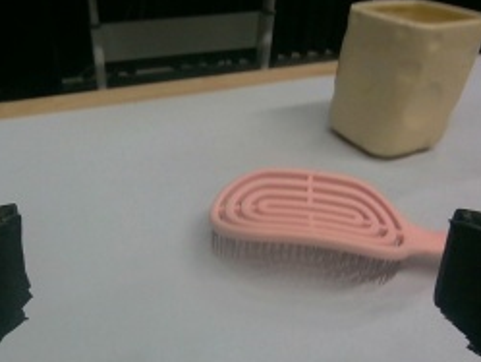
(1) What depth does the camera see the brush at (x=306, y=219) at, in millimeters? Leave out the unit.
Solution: 241
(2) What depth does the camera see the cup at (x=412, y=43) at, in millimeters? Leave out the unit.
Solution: 302
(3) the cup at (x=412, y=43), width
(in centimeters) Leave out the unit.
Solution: 9.9
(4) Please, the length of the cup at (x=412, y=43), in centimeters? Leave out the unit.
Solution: 14.1
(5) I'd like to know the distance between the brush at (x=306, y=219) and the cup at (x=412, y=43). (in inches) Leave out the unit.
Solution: 6.6
